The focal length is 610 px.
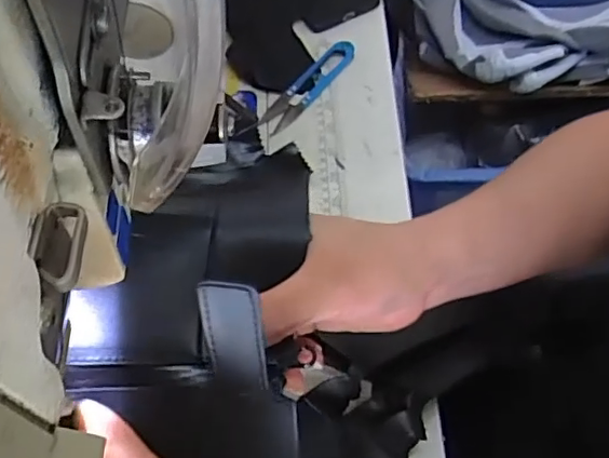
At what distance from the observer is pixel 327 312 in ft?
0.883

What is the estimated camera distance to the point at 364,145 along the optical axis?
52.4 centimetres

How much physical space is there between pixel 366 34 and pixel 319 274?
14.78 inches

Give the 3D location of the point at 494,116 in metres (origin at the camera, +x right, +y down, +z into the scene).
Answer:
(0.260, -0.155, 0.844)

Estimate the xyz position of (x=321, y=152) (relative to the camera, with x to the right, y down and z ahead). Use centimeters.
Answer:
(1.4, -6.5, 52.2)

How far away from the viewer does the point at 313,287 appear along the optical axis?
0.869ft

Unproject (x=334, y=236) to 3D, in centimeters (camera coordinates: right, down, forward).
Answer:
(1.4, 0.3, 29.0)

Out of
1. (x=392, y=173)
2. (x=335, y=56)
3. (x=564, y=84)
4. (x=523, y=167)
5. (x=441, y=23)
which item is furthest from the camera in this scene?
(x=441, y=23)

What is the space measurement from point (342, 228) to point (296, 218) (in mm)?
23

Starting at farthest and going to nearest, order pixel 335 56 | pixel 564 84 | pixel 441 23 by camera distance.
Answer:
pixel 441 23 > pixel 564 84 > pixel 335 56

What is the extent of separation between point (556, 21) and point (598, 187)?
479 millimetres

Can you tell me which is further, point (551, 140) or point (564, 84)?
point (564, 84)

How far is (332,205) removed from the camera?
0.500m

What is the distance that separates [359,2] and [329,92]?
0.105 meters

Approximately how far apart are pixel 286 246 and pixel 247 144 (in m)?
0.227

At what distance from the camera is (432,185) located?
71.4 centimetres

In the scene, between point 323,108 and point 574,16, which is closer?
point 323,108

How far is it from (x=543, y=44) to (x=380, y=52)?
0.983ft

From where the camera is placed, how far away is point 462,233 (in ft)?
1.055

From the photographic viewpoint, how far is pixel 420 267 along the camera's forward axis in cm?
29.8

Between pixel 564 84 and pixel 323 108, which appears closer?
pixel 323 108

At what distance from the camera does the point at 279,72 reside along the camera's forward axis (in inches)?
22.05

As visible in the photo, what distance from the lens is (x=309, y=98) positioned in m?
0.550
